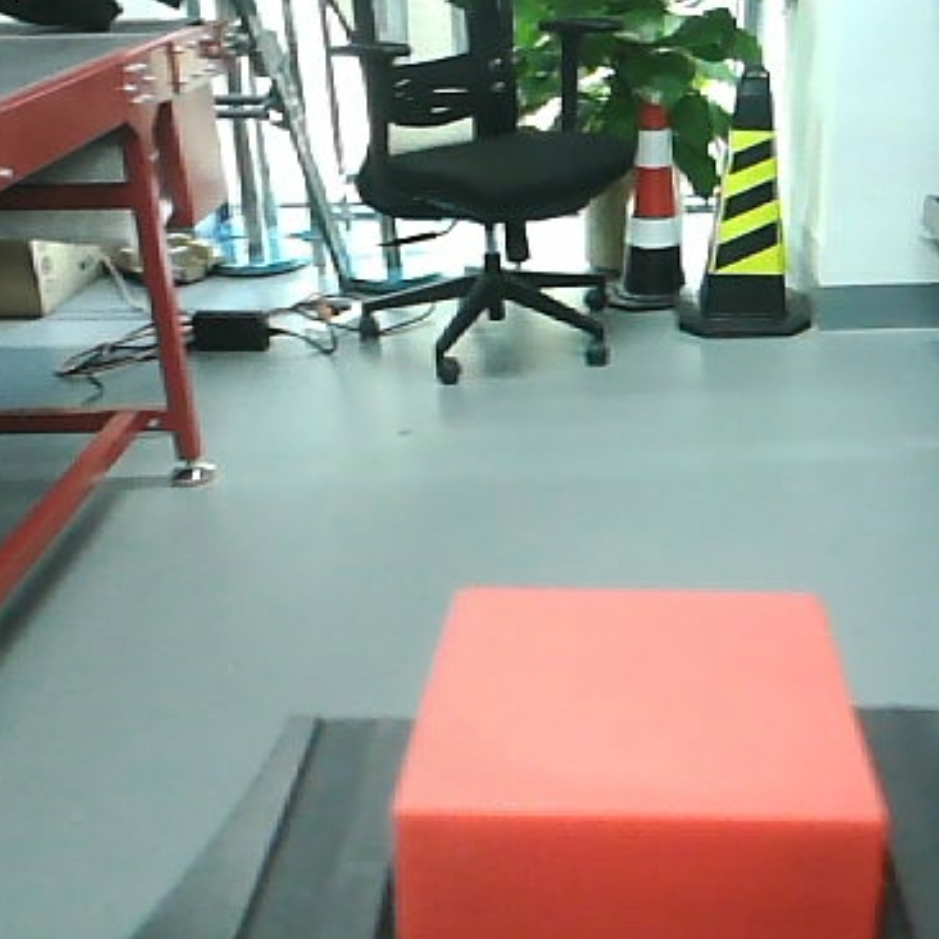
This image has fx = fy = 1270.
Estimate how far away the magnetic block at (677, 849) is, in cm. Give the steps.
Actual size ≈ 3.2 cm
Edge pixels: (396, 849), (883, 849)
Size in the image = 883 - 396 = 487 px
Distance = focal length · actual size / size in the image = 1270 · 3.2 / 487 = 8.3 cm
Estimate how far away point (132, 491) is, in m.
2.455
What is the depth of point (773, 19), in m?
3.677
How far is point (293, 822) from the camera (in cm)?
9.3
